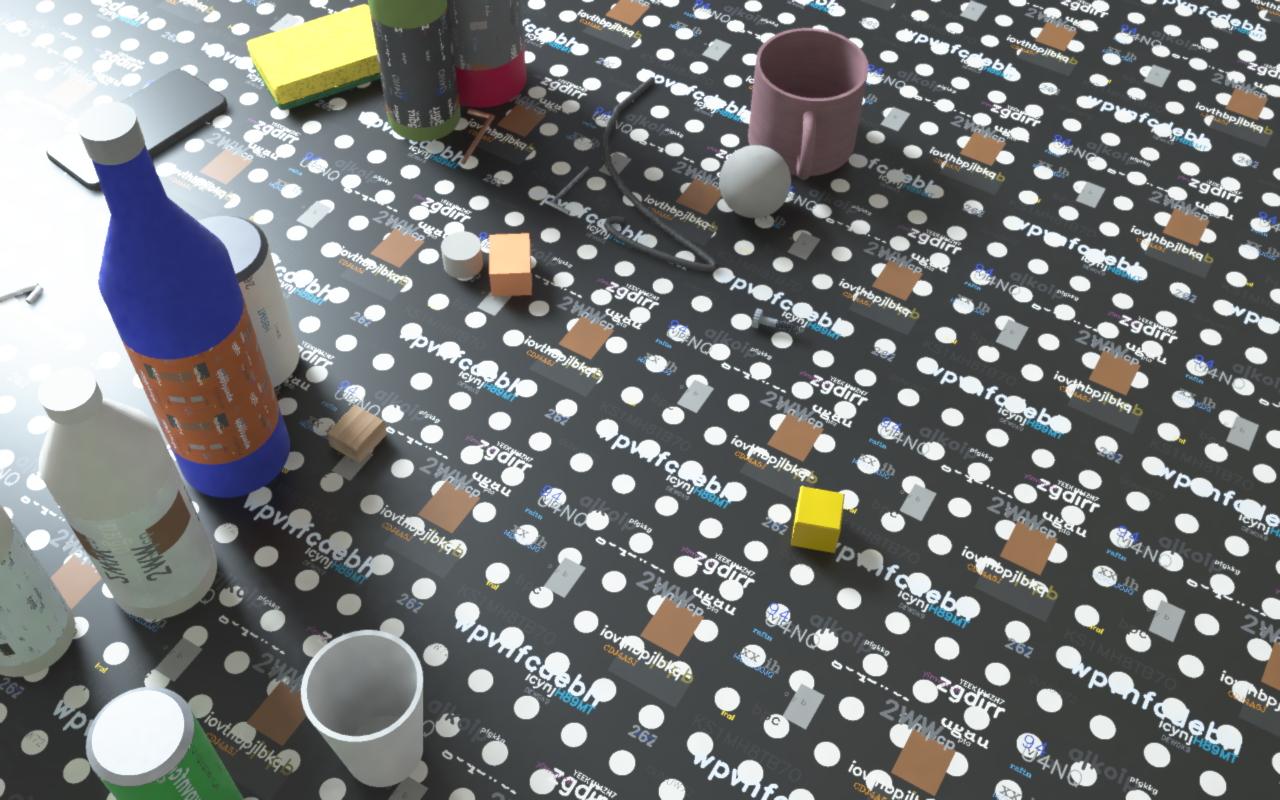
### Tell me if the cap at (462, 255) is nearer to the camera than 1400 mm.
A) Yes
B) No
A) Yes

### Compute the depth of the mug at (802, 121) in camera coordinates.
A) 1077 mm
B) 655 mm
A) 1077 mm

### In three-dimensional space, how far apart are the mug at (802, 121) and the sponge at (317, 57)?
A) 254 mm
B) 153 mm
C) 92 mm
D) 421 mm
D) 421 mm

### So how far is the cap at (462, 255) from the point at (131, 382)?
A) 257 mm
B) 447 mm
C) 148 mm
A) 257 mm

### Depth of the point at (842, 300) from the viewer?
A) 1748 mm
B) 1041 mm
B) 1041 mm

